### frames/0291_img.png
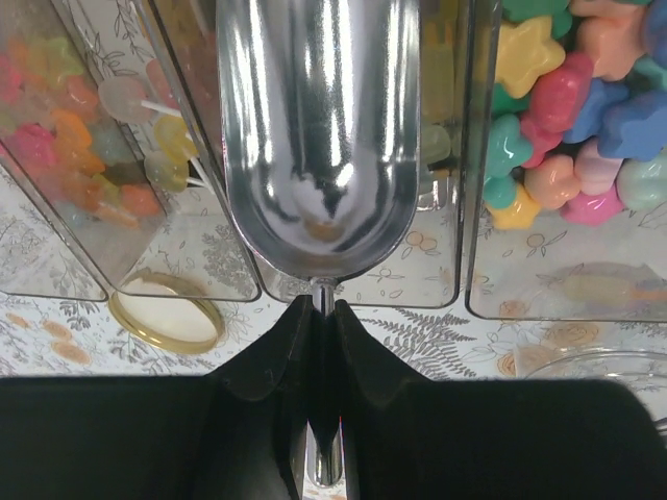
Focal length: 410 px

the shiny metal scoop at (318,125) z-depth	10 centimetres
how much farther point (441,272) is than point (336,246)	11 centimetres
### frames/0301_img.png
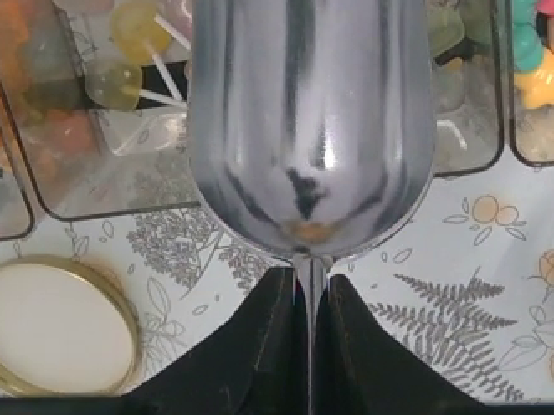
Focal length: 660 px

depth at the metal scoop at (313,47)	12 centimetres
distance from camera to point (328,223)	12 centimetres
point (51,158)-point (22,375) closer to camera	point (51,158)
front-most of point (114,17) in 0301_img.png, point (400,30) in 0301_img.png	point (400,30) in 0301_img.png
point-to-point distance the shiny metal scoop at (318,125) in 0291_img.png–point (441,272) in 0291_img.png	15 centimetres
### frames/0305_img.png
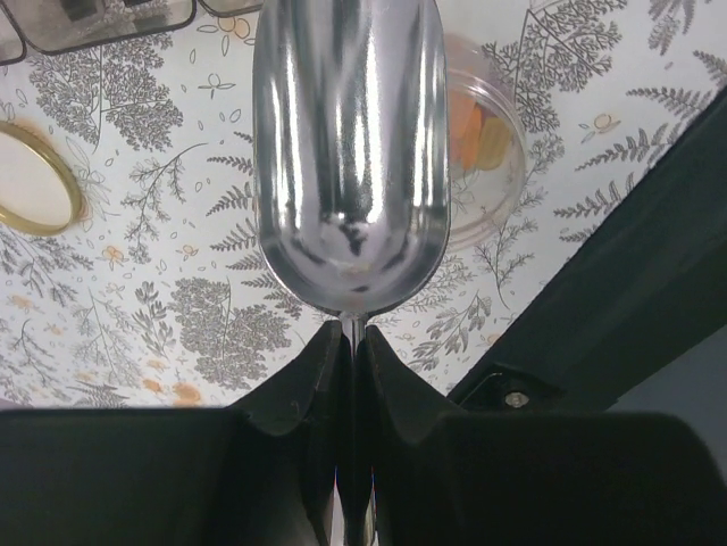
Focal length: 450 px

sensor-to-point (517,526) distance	3 centimetres
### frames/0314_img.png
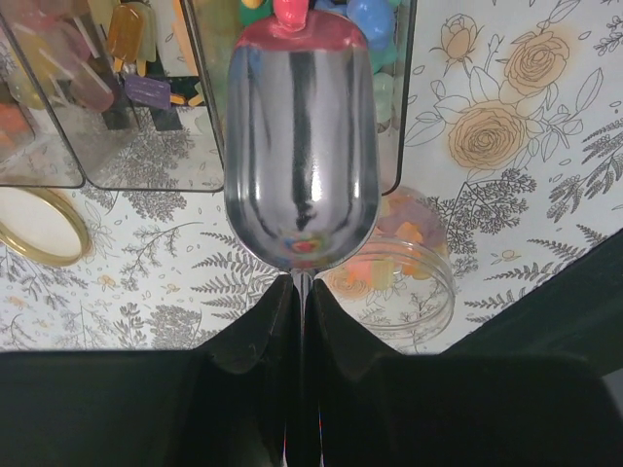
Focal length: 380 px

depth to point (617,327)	28 centimetres
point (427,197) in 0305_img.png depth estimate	13 centimetres
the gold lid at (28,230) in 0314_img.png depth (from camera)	33 centimetres
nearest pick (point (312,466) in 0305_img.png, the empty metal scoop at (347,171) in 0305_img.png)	point (312,466) in 0305_img.png
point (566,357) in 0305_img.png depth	34 centimetres
